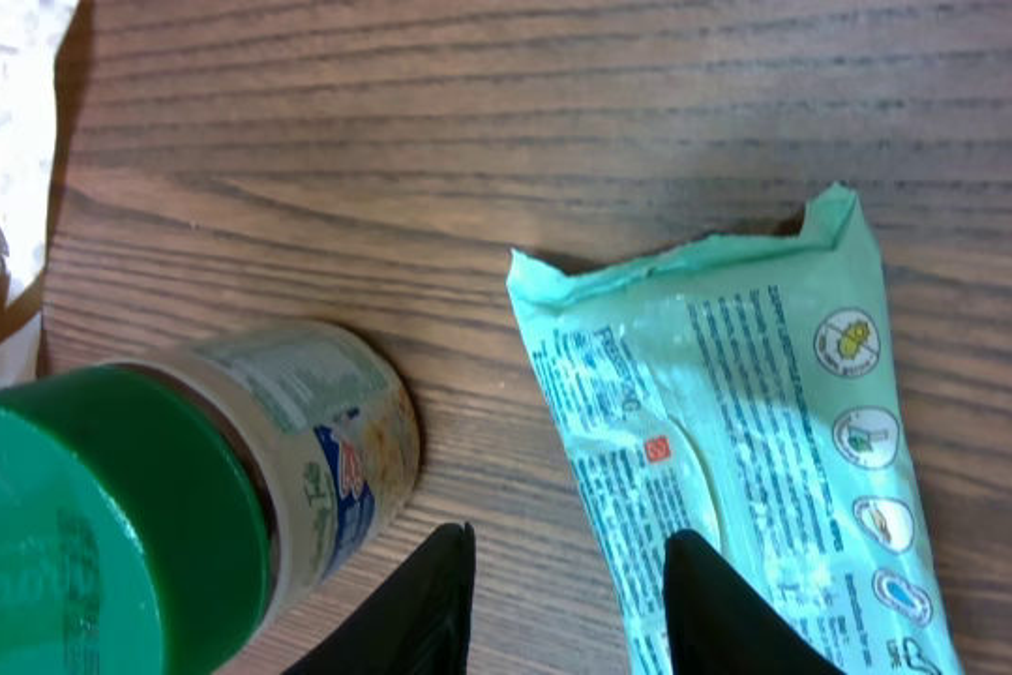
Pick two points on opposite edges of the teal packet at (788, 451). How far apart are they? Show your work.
Actual size ≈ 6.9 cm
Opposite edges: (581, 494), (902, 428)
Apparent size = sqrt((902 - 581)^2 + (494 - 428)^2) = 328 px
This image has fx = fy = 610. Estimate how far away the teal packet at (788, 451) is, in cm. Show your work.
Distance = focal length * actual size / apparent size = 610 * 6.9 / 328 = 12.8 cm
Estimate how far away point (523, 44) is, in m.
0.15
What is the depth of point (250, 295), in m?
0.18
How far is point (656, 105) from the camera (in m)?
0.14
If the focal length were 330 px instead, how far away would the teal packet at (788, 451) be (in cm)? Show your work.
Distance = focal length * actual size / apparent size = 330 * 6.9 / 328 = 6.9 cm
